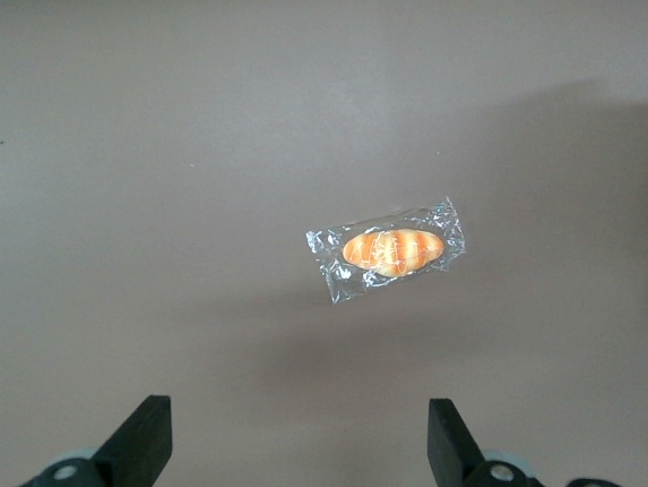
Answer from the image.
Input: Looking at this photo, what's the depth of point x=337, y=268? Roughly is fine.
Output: 24 inches
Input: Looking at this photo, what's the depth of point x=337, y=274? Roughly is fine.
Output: 24 inches
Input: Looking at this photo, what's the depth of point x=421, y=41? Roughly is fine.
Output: 23 inches
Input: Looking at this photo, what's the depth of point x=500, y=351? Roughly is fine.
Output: 24 inches
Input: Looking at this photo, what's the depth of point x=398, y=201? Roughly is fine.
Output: 24 inches
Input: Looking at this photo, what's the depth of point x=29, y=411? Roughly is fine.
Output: 25 inches
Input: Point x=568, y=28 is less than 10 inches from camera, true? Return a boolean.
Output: false
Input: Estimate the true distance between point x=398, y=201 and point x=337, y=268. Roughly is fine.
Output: 5 inches
